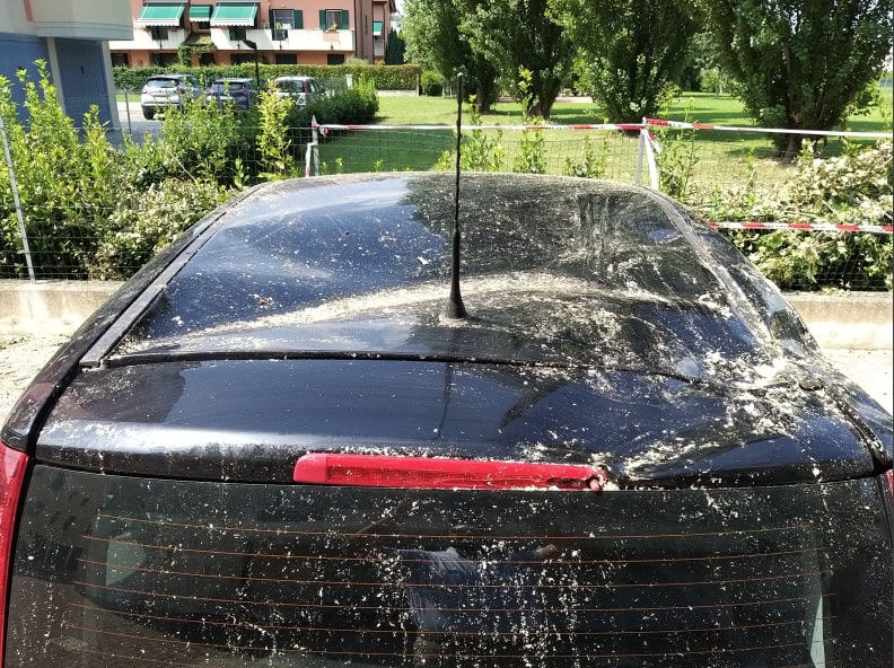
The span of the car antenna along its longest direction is 0.38 meters.
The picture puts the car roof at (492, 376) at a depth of 1.48 meters.
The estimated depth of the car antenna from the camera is 1.59 meters.
